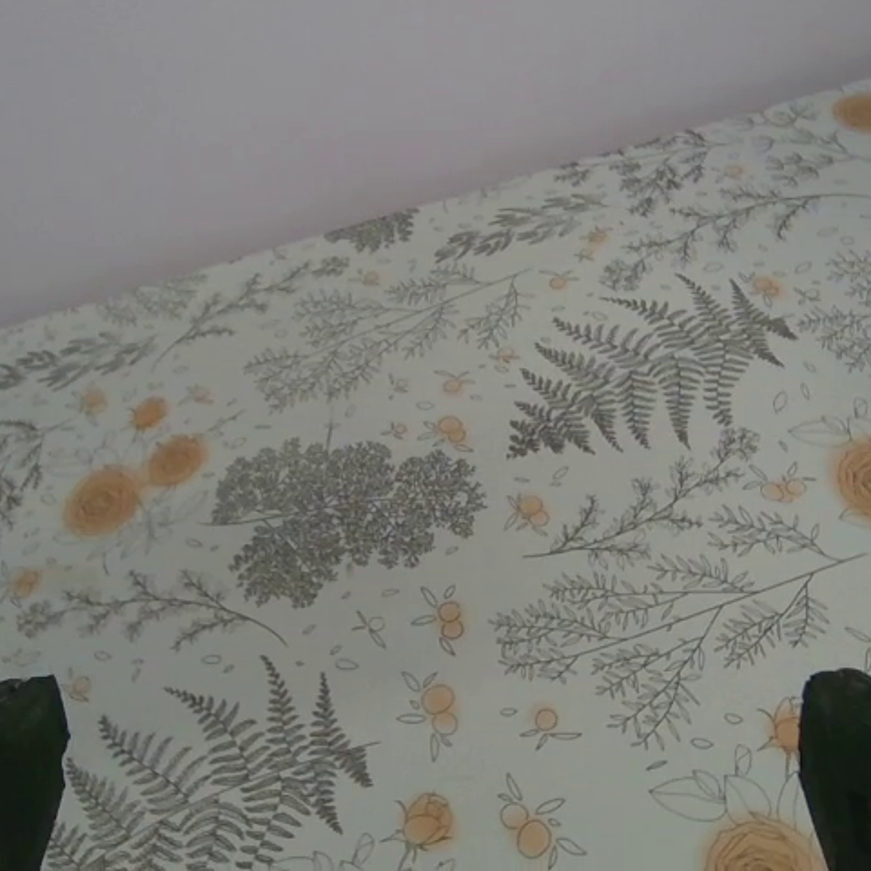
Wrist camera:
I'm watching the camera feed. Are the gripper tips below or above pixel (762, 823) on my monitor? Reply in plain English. The gripper tips appear above pixel (762, 823) in the image.
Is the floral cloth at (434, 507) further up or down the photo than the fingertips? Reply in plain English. The floral cloth at (434, 507) is further up in the photo.
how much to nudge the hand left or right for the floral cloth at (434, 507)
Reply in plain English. To line the gripper up with the floral cloth at (434, 507), it needs to move 5 mm to the right.
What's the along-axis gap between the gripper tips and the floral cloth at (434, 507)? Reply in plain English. Along where the gripper points, the separation between its tips and the floral cloth at (434, 507) is 243 mm.
